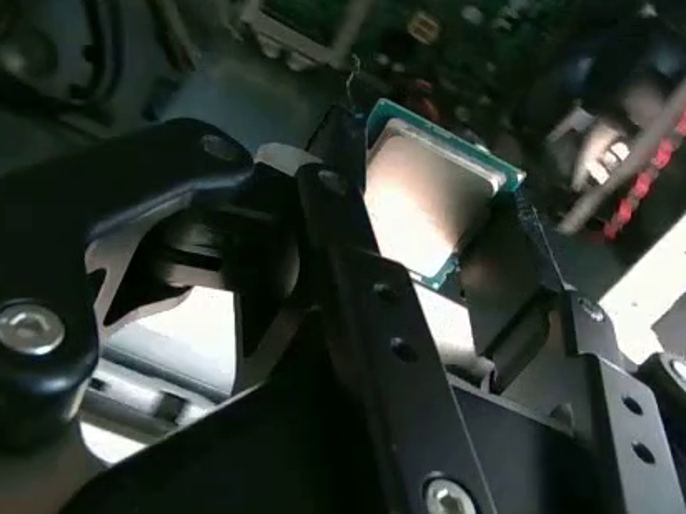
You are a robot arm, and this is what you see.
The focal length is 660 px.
Estimate the distance between the camera and the spot at pixel [9, 107]. I need it in inches. Number only. 13.4
Guess how far the spot at pixel [663, 278] is from the lens. I need it in inches. Number only. 7.4
Tell me which of the spot at pixel [380, 478] and the spot at pixel [82, 87] sits nearer to the lens. spot at pixel [380, 478]
how much further back is the spot at pixel [115, 152] compared to the spot at pixel [385, 449]
I need it in inches. Number only. 1.1
distance from camera to the spot at pixel [247, 242] (inches)? Number only. 4.3
